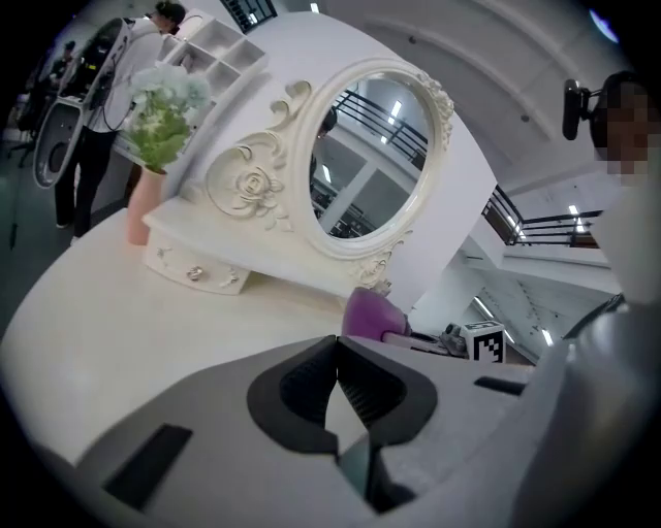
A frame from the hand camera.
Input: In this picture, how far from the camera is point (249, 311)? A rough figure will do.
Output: 0.26 m.
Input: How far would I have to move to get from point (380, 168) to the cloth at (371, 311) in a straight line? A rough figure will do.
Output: 3.25 m.
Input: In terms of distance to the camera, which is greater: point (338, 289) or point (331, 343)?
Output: Point (338, 289).
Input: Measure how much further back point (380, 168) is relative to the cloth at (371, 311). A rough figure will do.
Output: 2.48 m.
